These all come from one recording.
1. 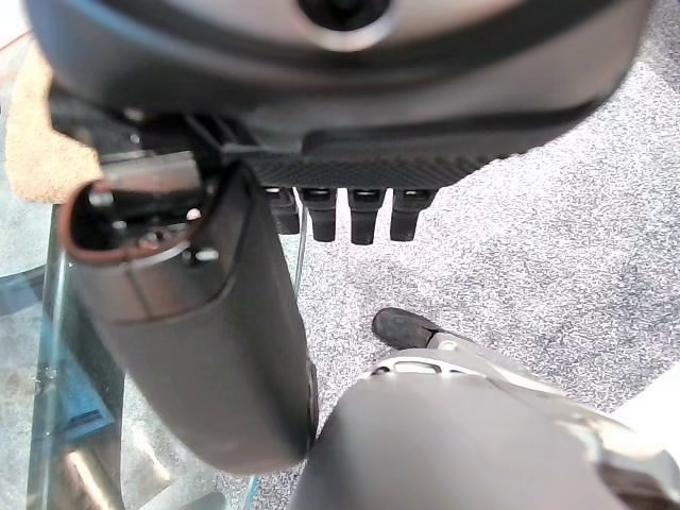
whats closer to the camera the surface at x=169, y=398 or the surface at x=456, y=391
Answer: From the camera's viewpoint, the closer of the surface at x=169, y=398 and the surface at x=456, y=391 is the surface at x=169, y=398.
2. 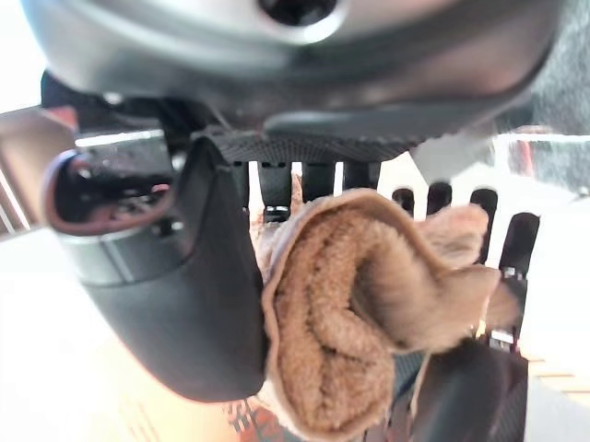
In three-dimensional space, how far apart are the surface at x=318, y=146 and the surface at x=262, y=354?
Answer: The surface at x=262, y=354 lies at a distance from the surface at x=318, y=146 of about 6.7 cm.
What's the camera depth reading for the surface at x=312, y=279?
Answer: The range from the camera to the surface at x=312, y=279 is 8.7 cm.
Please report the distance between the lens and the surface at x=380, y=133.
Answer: Seen from the camera, the surface at x=380, y=133 lies at a depth of 5.4 cm.
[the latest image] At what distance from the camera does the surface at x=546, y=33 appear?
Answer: From the lens, the surface at x=546, y=33 is about 3.8 cm away.
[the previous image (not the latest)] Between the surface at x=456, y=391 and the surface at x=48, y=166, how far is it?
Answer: The 3D distance between the surface at x=48, y=166 and the surface at x=456, y=391 comes to 47.4 cm.
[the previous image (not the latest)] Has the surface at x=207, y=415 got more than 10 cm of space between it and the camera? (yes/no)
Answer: No
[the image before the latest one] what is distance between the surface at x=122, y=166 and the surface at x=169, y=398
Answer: The distance separating the surface at x=122, y=166 and the surface at x=169, y=398 is roughly 4.4 cm.
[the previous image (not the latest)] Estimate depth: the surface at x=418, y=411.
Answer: The camera sees the surface at x=418, y=411 at a depth of 10.7 cm.
